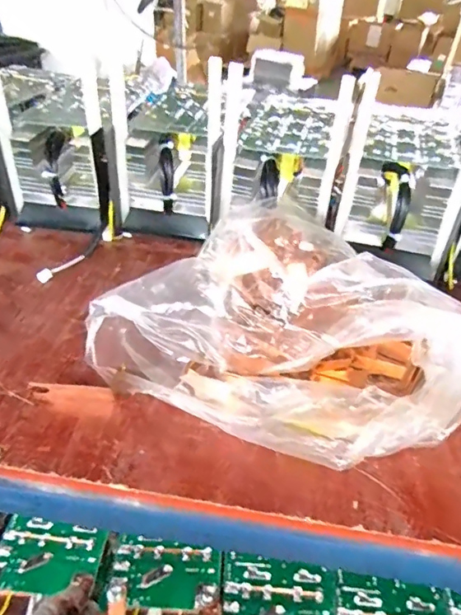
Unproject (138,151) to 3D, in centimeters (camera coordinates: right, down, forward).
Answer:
(-10.9, -18.5, 55.0)

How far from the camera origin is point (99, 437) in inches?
14.72

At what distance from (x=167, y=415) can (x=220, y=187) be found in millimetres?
259

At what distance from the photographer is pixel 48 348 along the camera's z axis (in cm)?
45.3

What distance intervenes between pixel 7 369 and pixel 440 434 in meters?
0.38

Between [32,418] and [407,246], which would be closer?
[32,418]

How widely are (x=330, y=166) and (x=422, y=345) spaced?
0.666 feet

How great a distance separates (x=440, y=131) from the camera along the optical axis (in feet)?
1.94

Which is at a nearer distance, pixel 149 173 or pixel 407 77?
pixel 149 173

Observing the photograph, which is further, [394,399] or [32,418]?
[32,418]

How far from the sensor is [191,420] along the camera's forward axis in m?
0.39

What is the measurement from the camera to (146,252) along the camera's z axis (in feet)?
1.94

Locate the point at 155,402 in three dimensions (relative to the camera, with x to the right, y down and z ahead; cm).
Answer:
(-6.6, 8.4, 41.0)

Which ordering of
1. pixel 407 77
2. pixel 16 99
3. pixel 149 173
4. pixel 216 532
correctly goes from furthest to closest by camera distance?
pixel 407 77 → pixel 16 99 → pixel 149 173 → pixel 216 532

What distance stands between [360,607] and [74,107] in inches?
27.57

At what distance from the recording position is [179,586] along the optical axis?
0.53 metres

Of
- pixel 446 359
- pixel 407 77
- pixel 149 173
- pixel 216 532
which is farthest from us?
pixel 407 77

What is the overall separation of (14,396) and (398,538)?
328 millimetres

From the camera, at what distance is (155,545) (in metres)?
0.57

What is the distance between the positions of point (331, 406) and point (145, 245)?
1.141 ft

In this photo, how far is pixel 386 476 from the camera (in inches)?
13.95

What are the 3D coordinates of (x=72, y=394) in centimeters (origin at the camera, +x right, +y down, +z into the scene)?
(-13.5, 7.4, 39.8)

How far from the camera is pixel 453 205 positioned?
487 millimetres
